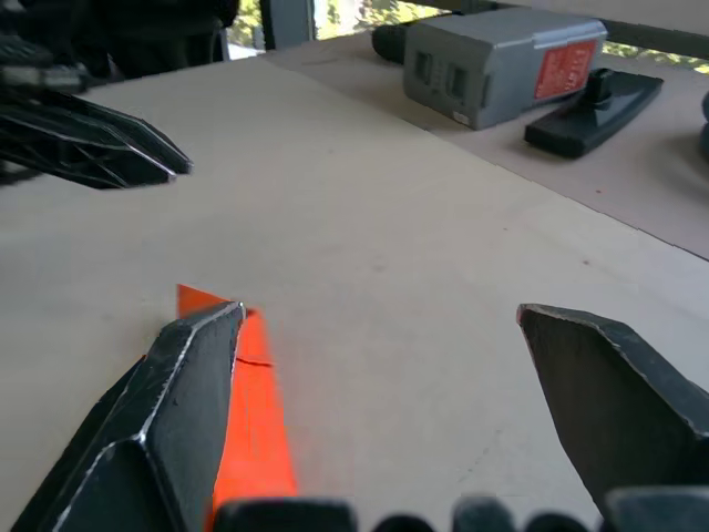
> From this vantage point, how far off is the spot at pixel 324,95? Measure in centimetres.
47.8 centimetres
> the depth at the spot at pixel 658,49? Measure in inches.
24.0 inches
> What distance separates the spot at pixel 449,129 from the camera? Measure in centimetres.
40.6 centimetres
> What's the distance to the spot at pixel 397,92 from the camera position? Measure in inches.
19.0 inches
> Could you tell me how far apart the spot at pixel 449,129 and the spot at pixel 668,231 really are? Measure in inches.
8.0 inches
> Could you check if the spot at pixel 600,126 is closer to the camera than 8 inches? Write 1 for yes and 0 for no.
0
